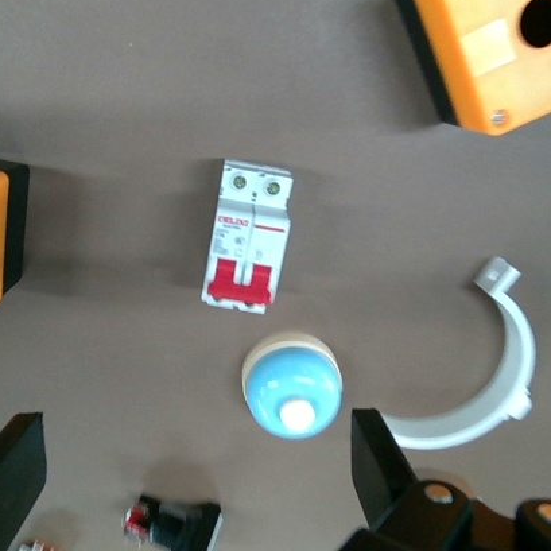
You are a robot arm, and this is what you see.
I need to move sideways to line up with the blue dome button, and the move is 4.8cm right.
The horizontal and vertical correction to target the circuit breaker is 1.9cm right and 4.6cm up.
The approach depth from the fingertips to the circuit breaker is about 9.6cm.
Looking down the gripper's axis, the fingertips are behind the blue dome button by 14.1cm.
